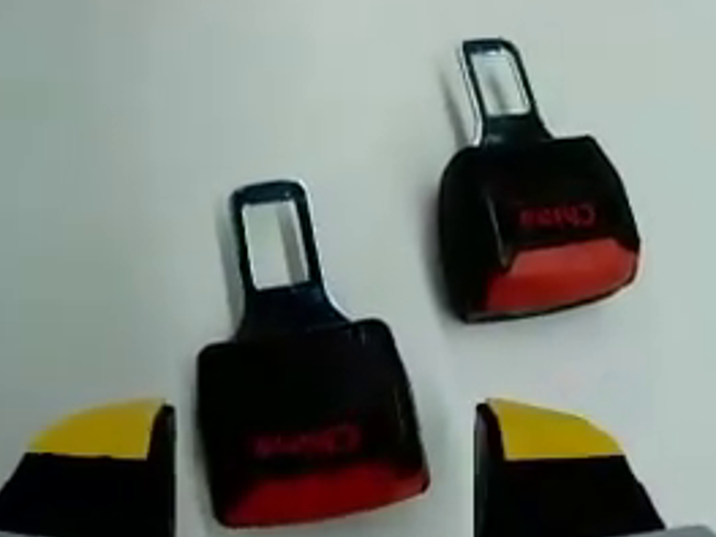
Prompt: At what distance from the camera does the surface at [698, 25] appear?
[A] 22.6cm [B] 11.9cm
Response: [A]

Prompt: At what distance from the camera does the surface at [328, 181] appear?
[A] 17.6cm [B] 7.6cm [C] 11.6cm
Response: [A]

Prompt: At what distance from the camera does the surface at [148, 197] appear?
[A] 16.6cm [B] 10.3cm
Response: [A]

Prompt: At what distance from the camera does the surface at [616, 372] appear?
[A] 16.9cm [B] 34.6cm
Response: [A]

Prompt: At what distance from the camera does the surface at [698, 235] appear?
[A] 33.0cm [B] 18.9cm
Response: [B]

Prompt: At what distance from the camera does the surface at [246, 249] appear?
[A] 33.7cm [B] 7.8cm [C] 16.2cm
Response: [C]

